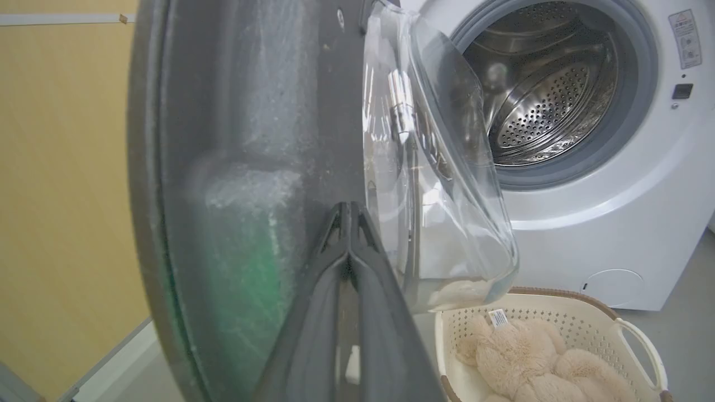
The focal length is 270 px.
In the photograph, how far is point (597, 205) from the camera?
486 mm

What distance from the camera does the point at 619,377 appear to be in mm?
375

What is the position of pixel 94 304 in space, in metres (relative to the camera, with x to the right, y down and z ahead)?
(-0.576, 0.247, 0.580)

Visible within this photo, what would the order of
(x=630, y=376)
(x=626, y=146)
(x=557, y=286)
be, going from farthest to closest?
(x=557, y=286) → (x=626, y=146) → (x=630, y=376)

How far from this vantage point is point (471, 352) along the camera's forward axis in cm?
51.2

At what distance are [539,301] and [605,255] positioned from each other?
164mm

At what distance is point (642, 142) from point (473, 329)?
425 millimetres

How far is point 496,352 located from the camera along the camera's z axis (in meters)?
0.456

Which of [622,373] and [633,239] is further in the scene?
[633,239]

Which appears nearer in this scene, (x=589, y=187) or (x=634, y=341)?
(x=634, y=341)

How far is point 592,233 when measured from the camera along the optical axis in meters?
0.498

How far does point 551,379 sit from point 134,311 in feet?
2.935

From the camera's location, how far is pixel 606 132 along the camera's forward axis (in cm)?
44.4

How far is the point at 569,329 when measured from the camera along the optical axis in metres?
0.489

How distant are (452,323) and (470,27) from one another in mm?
519

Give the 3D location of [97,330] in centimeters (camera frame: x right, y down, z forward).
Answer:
(-58.5, 31.2, 59.3)

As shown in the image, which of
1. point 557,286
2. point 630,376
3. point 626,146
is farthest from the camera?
point 557,286

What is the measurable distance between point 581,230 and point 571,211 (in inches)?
1.55

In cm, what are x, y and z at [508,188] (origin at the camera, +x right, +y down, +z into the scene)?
(29.8, -0.9, 52.2)

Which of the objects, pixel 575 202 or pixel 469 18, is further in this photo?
pixel 575 202

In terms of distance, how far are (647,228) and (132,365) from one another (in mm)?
1173

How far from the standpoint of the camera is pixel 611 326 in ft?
1.398

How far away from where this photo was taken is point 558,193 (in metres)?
0.499
